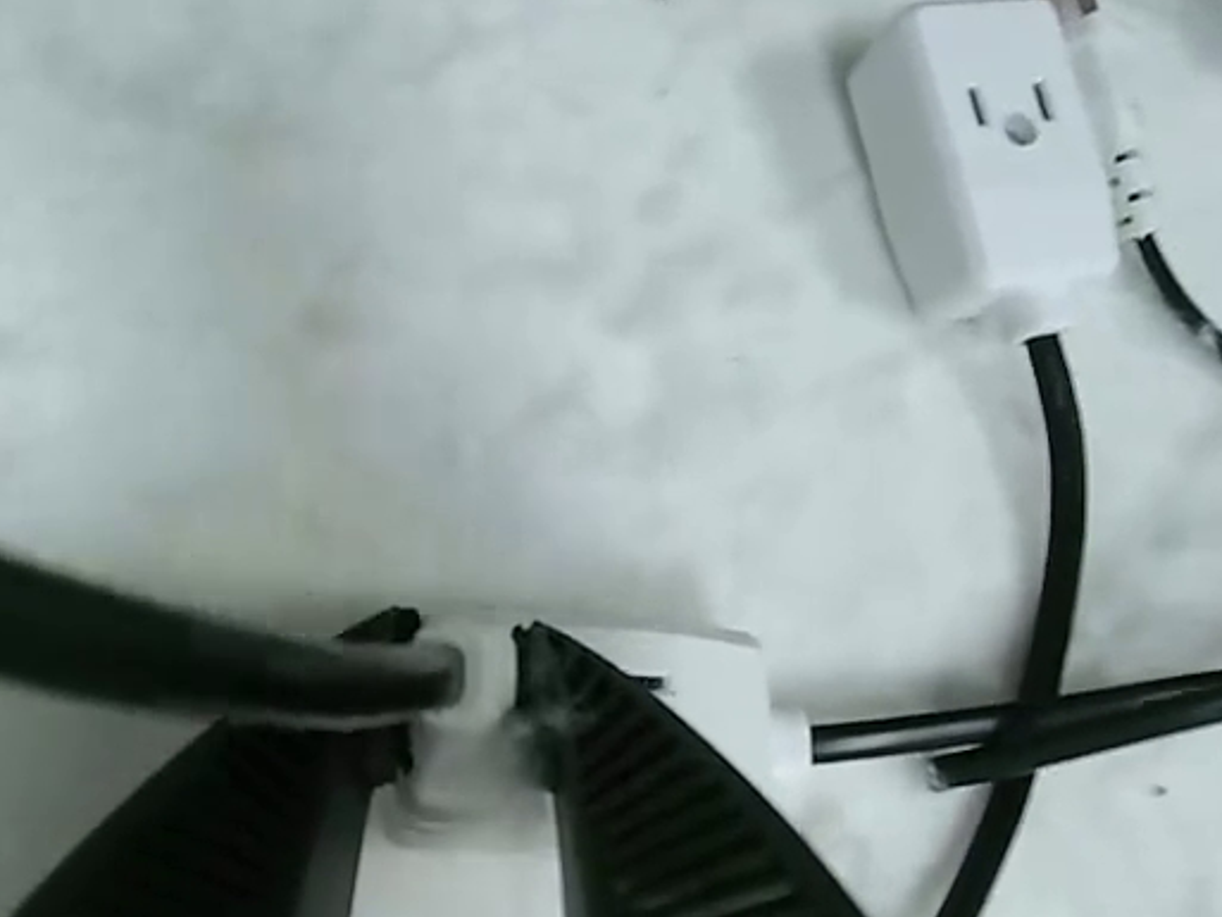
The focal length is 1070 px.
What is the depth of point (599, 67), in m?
0.179
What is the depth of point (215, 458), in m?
0.150
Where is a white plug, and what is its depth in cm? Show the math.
Position in the image: (984, 163)
Opposite edges: (945, 5), (1027, 336)
Size in the image = sqrt((1027 - 945)**2 + (336 - 5)**2) = 341 px
Physical size ~ 5.5 cm
Distance from the camera = focal length * physical size / size in the image = 1070 * 5.5 / 341 = 17.3 cm
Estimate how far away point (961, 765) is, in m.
0.156
